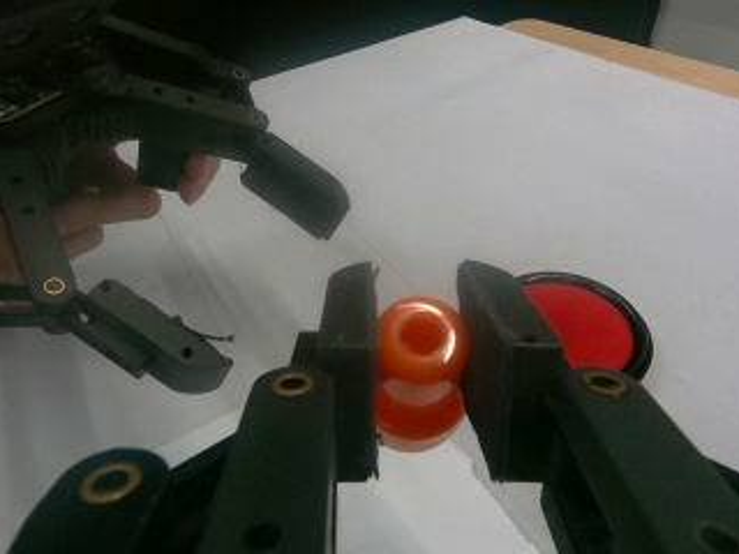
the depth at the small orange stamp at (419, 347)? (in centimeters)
Approx. 9.2 cm

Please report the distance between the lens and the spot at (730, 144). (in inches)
Approx. 12.4 in

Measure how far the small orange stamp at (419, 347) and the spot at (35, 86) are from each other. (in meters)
Approx. 0.132 m

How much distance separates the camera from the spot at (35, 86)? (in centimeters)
Approx. 14.1 cm

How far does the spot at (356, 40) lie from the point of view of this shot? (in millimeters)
Approx. 572 mm

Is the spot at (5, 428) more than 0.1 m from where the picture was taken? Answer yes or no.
Yes

